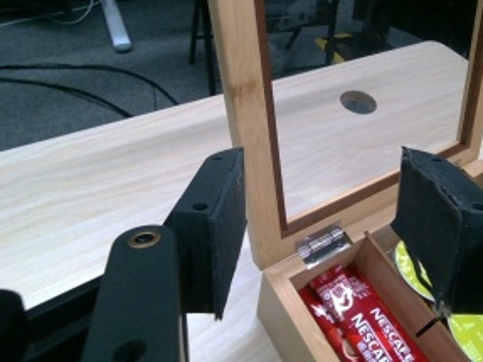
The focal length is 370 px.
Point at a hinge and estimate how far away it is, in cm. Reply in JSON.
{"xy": [325, 241], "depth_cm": 25.4}
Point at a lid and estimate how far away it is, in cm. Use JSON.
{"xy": [323, 122], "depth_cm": 22.8}
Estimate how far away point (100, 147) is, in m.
0.383
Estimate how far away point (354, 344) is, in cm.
23.1
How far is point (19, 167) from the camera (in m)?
0.353
